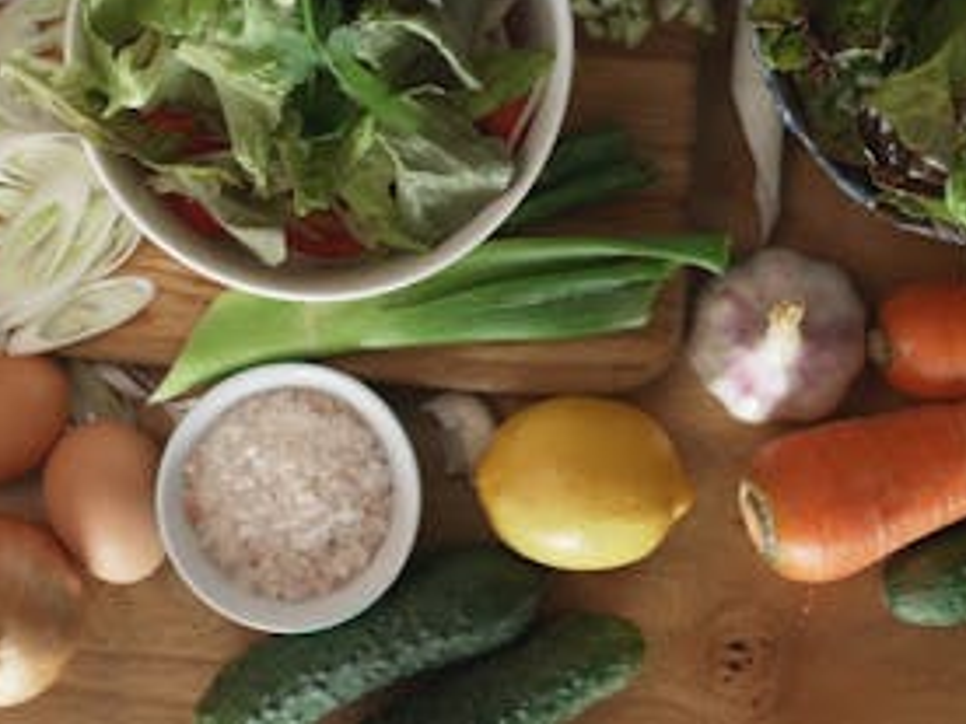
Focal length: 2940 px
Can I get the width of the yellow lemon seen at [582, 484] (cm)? 6.2 cm.
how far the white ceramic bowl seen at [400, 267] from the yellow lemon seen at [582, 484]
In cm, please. 11.2 cm.
